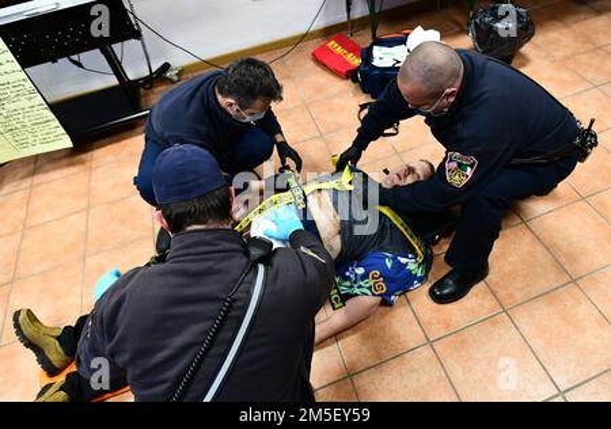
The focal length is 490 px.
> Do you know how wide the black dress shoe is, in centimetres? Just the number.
11
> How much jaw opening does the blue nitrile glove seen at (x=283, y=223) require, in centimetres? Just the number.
11
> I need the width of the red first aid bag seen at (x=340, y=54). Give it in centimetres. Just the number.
29
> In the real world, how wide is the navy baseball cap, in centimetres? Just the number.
18
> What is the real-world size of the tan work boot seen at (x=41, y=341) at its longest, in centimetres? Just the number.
29
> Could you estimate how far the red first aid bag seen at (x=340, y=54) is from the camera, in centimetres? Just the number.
314
